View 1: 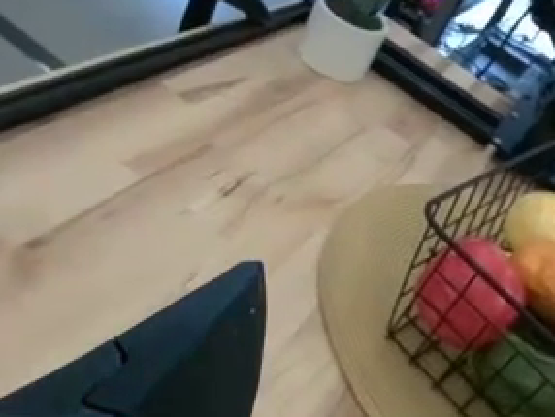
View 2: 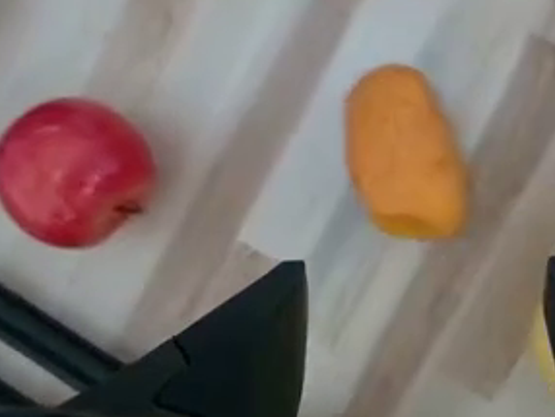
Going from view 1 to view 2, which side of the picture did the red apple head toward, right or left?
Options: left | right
left
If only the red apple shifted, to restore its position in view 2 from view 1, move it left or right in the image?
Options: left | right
left
